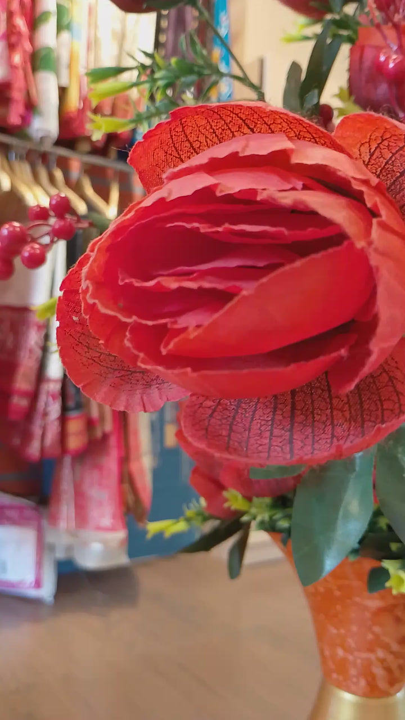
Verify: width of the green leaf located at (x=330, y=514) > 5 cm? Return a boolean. False
